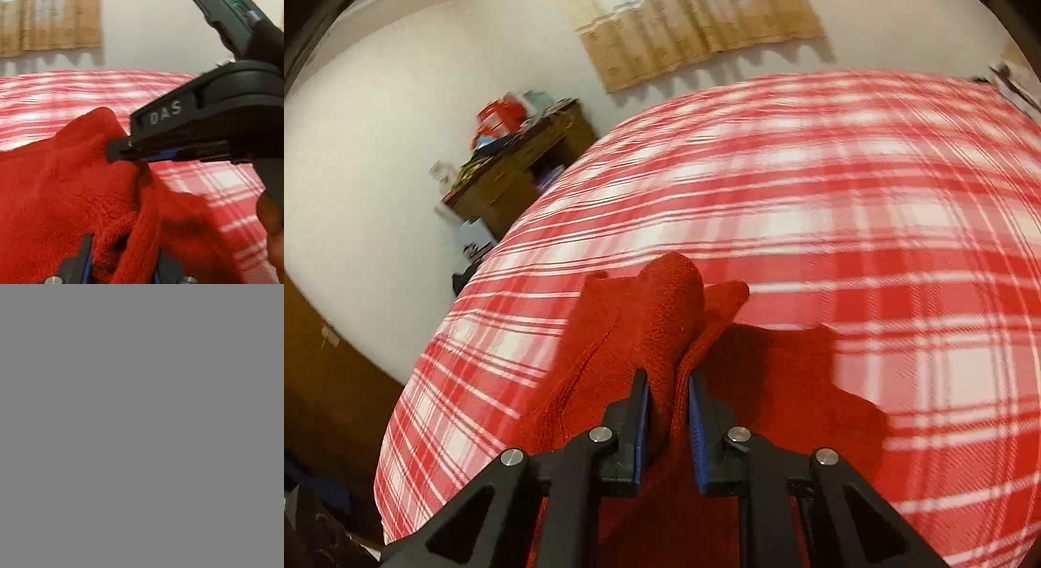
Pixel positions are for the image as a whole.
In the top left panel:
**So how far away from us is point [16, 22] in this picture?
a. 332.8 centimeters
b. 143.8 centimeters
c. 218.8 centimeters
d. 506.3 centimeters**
b

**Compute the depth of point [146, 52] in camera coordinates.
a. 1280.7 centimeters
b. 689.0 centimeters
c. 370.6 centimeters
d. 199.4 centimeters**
d

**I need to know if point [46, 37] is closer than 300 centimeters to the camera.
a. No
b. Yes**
b

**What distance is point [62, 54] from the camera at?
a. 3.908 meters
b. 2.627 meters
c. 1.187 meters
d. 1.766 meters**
d

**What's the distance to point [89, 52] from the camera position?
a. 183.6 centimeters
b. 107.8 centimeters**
a

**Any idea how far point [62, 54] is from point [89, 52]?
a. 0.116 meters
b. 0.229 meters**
b

